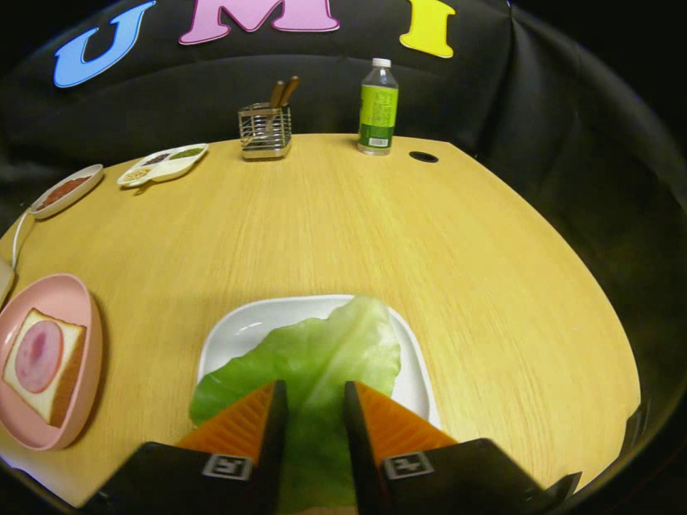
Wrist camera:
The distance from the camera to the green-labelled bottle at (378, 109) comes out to 37.7 centimeters.
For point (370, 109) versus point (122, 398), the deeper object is point (370, 109).
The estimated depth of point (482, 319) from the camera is 19.8 centimeters.
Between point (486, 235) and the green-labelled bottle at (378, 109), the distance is 27.8 centimeters.
